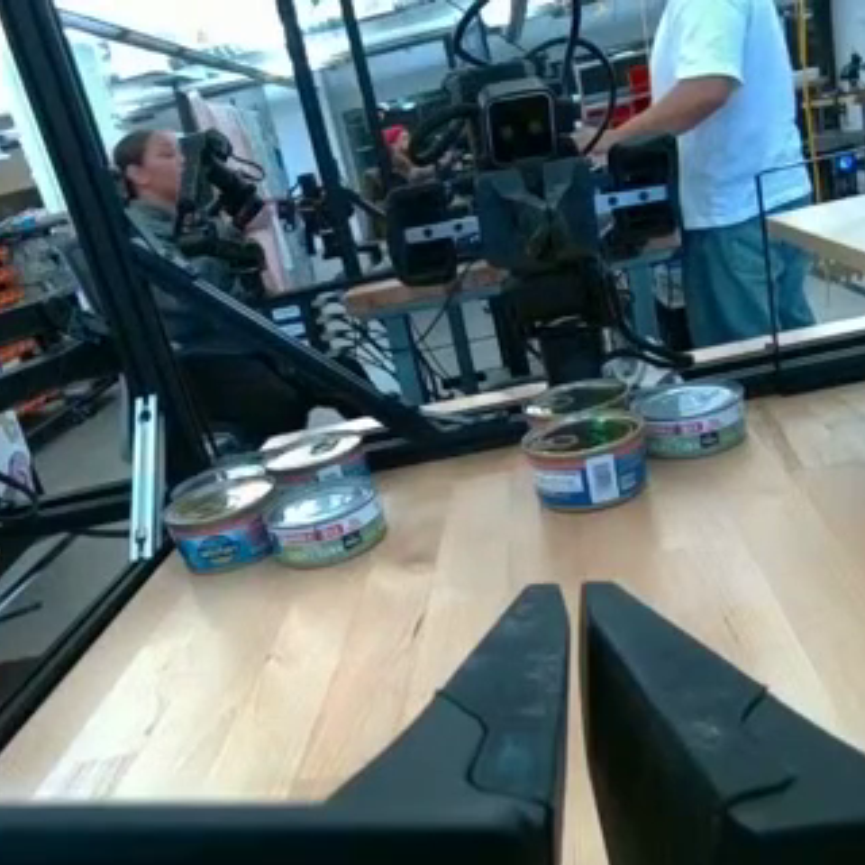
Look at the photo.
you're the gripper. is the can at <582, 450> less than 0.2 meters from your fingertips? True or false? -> False
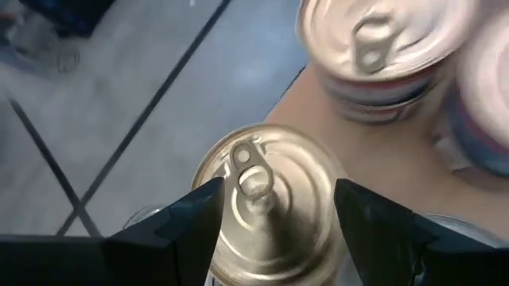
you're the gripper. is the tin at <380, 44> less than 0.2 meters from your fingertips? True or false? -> True
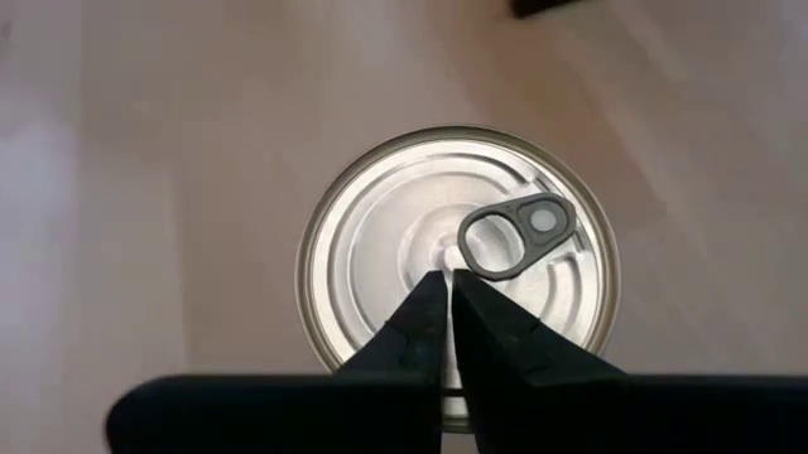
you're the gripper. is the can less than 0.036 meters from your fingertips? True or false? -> False
